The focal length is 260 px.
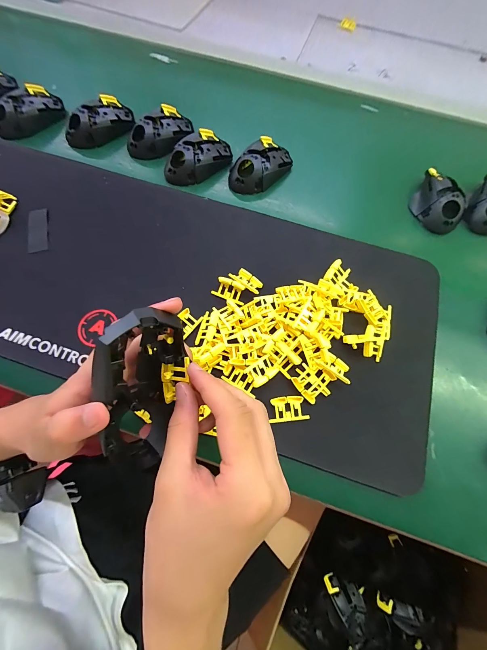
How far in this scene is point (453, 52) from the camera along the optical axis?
2.124ft

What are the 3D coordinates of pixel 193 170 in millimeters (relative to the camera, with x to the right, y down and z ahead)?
(-77, -238, 398)

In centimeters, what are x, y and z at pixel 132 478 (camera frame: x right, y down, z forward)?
(-17.4, 24.1, 40.4)

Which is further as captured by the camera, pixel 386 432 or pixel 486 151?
pixel 486 151

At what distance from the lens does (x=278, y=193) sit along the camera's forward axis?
0.768 m

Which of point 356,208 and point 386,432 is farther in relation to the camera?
point 356,208

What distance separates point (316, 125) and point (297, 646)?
1170 millimetres

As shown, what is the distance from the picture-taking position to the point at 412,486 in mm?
267

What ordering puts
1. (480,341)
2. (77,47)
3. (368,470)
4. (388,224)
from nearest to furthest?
(368,470)
(480,341)
(77,47)
(388,224)

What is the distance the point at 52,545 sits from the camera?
28.8cm

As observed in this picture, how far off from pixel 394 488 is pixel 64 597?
1.162 ft

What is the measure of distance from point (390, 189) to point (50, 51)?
874mm

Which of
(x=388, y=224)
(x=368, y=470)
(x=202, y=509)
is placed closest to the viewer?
(x=202, y=509)

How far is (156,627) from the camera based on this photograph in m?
0.142

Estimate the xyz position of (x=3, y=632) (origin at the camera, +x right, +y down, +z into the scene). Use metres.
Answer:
(-0.185, 0.237, 0.199)

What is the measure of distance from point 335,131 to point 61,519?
0.847 meters

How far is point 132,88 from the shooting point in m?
0.593

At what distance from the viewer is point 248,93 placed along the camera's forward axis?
58.2cm

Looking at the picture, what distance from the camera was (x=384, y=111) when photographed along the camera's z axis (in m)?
0.540

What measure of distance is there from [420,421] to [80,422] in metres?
0.329

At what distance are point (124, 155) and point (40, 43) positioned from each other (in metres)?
0.464

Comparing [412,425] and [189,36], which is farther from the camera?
[189,36]

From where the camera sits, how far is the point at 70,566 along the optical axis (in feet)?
0.911
